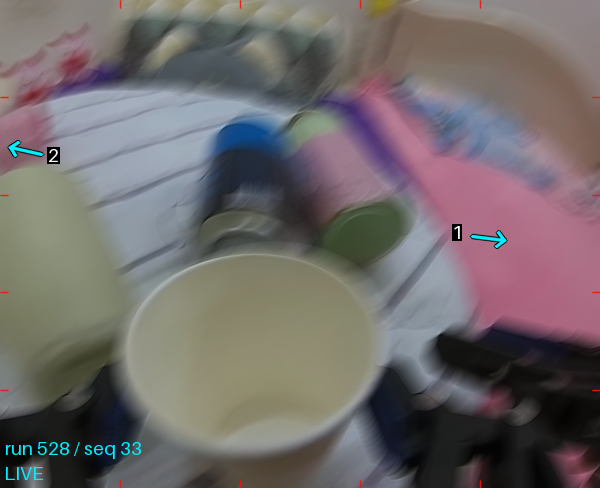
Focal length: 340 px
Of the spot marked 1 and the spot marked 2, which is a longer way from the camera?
The spot marked 1

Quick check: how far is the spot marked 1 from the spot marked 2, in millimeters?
788 millimetres

